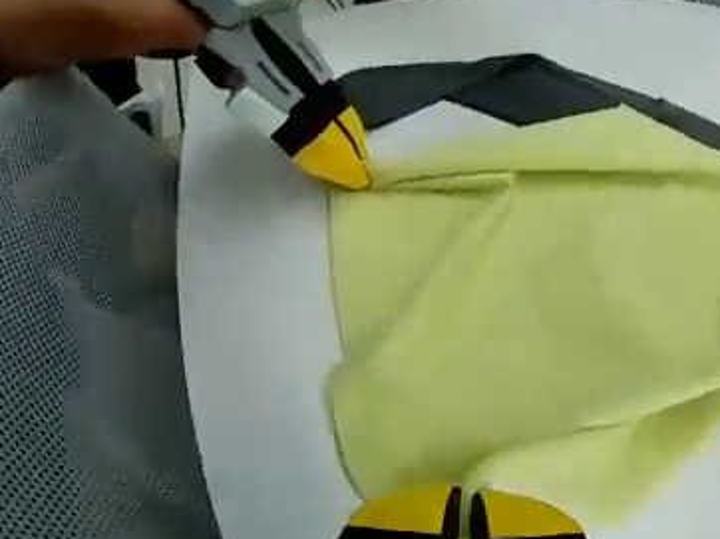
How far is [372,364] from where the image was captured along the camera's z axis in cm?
18.6

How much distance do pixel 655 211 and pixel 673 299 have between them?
0.214 ft

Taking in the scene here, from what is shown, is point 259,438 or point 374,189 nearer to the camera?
point 259,438

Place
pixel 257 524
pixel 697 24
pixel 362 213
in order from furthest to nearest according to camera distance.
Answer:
pixel 697 24, pixel 362 213, pixel 257 524

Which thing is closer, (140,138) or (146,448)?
(146,448)

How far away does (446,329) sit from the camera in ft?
0.626

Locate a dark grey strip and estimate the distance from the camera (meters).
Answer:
[530,88], 0.319 meters

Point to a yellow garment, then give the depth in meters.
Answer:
[589,297], 0.184 meters

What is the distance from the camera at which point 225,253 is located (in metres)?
0.252

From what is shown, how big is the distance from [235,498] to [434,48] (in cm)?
42.8

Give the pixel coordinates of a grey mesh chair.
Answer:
(12, 396)

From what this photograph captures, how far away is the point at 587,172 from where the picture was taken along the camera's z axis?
237mm

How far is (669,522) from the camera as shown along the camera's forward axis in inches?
4.52

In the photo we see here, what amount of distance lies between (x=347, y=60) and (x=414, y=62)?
7.3 centimetres

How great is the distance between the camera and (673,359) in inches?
6.03

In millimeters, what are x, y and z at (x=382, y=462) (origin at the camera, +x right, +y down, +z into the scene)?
(7, 79, 160)

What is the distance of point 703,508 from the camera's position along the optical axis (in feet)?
0.369

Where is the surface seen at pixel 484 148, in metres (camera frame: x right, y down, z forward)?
(0.076, -0.078, 0.249)

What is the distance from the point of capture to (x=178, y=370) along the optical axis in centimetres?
22.4

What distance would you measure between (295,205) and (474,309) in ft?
0.440

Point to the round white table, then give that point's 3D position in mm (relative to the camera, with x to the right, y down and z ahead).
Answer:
(261, 297), at (-54, 14, 226)
